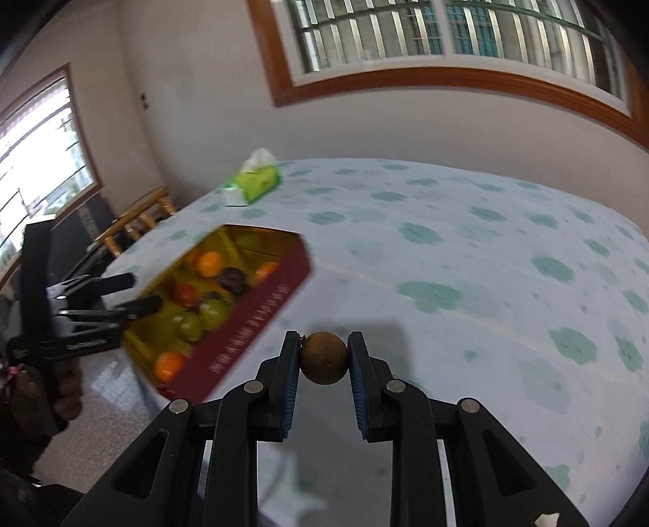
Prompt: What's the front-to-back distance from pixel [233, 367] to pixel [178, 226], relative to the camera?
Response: 34.6cm

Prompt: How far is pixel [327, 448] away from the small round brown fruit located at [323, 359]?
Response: 10.5cm

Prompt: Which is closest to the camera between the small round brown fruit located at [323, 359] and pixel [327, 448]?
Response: the small round brown fruit located at [323, 359]

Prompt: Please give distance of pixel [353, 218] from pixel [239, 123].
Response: 114.1cm

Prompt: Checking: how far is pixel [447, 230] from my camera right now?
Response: 32.6cm

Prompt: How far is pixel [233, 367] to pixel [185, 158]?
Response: 210.0cm

